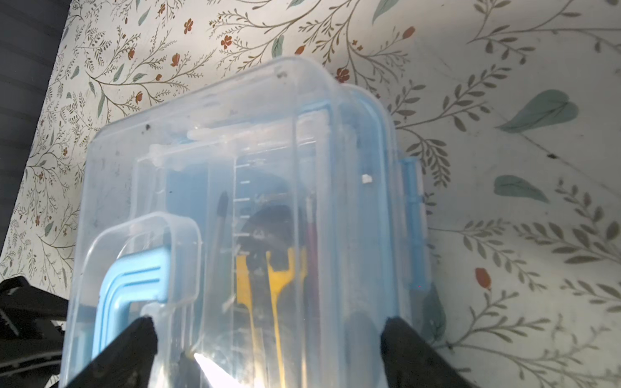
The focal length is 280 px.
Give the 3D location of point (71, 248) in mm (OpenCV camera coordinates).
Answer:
(-344, 75, 362)

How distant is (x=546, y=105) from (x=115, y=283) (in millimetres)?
231

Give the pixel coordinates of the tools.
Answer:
(274, 276)

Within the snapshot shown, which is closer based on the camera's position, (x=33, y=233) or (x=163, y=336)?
(x=163, y=336)

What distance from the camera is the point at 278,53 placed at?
242 millimetres

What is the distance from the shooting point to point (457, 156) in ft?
0.59

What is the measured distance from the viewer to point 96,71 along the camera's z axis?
1.271 feet

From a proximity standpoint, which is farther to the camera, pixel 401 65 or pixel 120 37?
pixel 120 37

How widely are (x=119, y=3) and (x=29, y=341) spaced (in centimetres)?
44.5

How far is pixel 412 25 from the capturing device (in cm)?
19.7

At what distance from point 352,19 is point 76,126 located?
1.476 feet

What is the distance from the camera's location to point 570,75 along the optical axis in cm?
16.2

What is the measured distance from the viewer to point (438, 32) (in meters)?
0.19

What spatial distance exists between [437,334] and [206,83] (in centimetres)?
27.7

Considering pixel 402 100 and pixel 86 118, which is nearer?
pixel 402 100

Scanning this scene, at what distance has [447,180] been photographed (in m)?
0.18

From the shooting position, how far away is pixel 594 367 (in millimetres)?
150

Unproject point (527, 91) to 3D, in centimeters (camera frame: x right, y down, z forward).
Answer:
(11.6, -5.3, 16.9)
